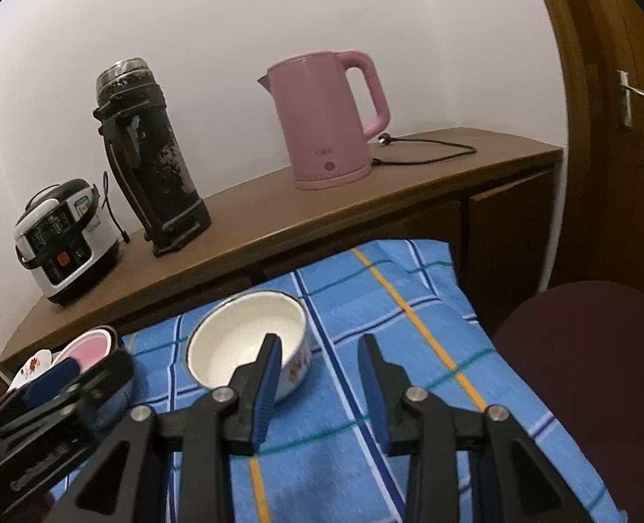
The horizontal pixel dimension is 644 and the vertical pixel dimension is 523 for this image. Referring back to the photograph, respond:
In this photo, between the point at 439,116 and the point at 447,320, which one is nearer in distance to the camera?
the point at 447,320

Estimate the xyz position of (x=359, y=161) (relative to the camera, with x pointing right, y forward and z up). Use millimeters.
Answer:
(64, 442, 168)

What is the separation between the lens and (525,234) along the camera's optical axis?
0.49 meters

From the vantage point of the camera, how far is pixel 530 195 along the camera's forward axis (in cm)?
44.1

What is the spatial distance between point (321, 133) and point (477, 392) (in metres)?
0.40

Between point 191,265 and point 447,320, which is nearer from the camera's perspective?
point 447,320

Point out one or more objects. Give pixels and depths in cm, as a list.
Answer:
- white enamel bowl (248, 338): 24.4 cm

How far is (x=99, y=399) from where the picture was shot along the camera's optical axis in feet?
0.51

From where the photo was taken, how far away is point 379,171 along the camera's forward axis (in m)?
0.46

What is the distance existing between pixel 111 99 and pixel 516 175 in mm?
682

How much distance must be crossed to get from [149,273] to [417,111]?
2.583 ft

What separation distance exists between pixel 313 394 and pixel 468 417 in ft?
0.48

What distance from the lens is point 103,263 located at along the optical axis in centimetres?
40.5

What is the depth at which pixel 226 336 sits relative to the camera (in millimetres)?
238

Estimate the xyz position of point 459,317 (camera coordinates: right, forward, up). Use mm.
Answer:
(124, 224, -49)

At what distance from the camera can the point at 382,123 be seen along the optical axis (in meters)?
0.43

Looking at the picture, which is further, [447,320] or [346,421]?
[447,320]

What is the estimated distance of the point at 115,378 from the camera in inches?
7.06
